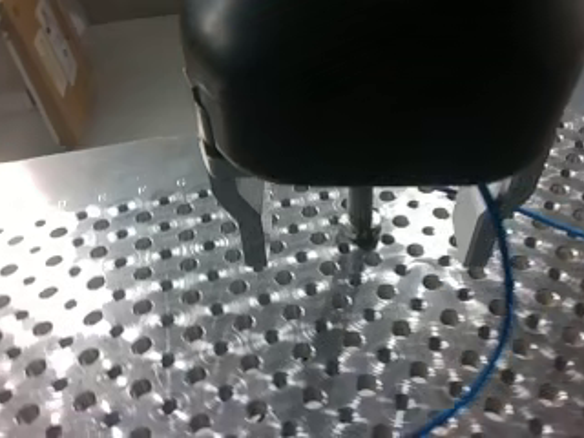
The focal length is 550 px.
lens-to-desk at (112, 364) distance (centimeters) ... 22
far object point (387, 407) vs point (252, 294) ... point (252, 294)
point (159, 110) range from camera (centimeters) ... 172
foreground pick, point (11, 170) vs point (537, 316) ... point (537, 316)
